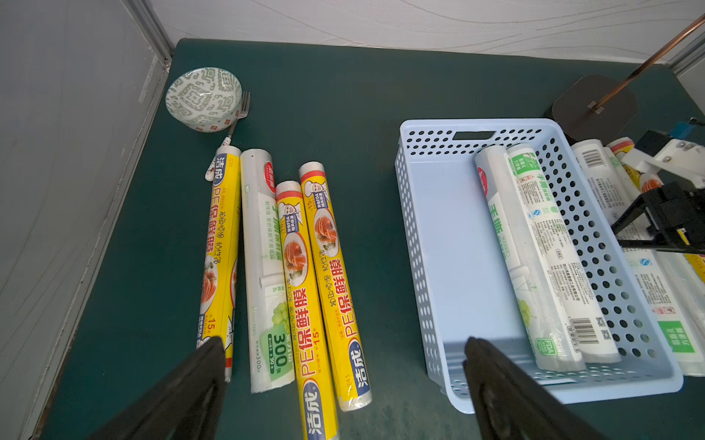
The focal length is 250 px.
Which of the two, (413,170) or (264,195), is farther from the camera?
(413,170)

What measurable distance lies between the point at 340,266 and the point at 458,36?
1.743 ft

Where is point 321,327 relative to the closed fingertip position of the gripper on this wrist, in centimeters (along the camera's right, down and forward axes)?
(-3.4, 8.1, 20.4)

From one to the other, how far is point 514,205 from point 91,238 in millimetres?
633

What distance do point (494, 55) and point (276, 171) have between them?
0.541 m

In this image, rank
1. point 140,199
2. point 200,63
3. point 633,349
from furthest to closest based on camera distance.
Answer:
point 200,63, point 140,199, point 633,349

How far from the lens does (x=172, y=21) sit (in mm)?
511

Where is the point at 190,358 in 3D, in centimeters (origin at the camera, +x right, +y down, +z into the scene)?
(-5.2, 4.5, 8.2)

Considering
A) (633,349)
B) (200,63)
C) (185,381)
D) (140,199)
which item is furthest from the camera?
(200,63)

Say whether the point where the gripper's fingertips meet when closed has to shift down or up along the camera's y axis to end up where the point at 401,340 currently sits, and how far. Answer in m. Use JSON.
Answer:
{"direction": "down", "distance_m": 0.107}

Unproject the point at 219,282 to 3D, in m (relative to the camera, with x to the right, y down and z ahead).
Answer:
(-0.162, 0.082, 0.309)

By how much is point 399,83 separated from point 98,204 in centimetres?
57.1

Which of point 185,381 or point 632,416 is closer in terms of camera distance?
point 185,381

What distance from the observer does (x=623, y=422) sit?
30.2 cm

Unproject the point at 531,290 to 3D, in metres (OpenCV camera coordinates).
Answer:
(0.234, 0.094, 0.317)

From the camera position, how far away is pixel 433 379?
11.57 inches

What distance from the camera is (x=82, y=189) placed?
37.6 centimetres

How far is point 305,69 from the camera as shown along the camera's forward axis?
51.1cm

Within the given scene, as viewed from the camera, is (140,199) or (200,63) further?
(200,63)

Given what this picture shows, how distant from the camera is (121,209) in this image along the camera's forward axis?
14.85 inches

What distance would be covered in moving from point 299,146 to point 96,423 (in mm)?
419

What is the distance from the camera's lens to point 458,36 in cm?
53.1

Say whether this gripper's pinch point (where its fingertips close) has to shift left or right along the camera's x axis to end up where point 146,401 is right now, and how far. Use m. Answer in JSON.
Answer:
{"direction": "left", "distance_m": 0.054}

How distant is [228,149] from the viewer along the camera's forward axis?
38.9cm

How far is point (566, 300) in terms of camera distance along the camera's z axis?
0.316 metres

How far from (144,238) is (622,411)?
2.206 ft

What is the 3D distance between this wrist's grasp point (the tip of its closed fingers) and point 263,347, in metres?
0.222
